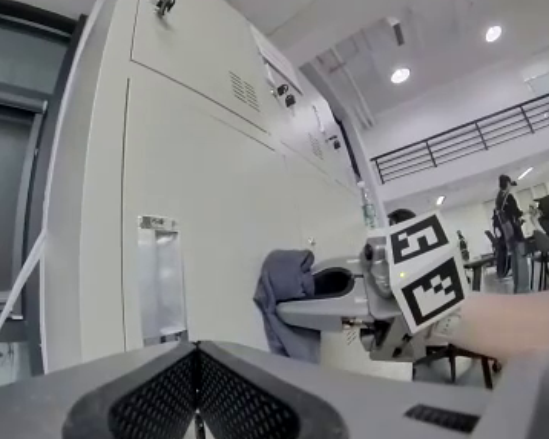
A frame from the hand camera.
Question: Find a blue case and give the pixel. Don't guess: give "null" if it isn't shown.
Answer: null

Question: Tell me the distance between the surface at (318, 111) and the surface at (126, 91). Tell me briefly.
Answer: Approximately 29.0 in.

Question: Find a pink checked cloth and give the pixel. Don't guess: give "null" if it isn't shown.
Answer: null

Question: Tell which is farther away: the surface at (36, 364) or the door seen at (210, 184). Answer in a sentence. Don't guess: give "null" if it isn't shown.
Answer: The surface at (36, 364) is the more distant one.

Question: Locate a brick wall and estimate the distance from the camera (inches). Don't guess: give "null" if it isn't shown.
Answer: null

